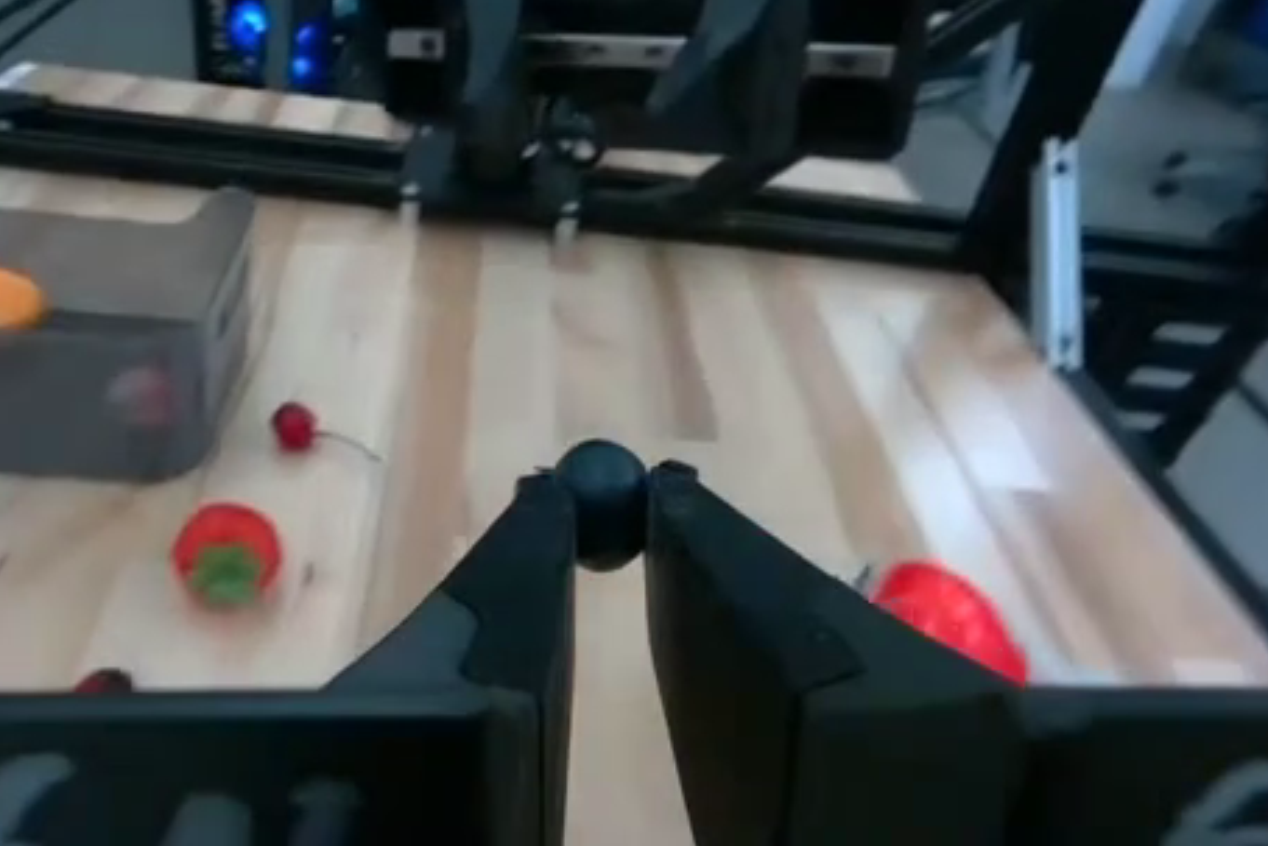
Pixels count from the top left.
the red strawberry at (227, 543) breadth	4.0 cm
the red strawberry at (227, 543) observed depth	33.3 cm
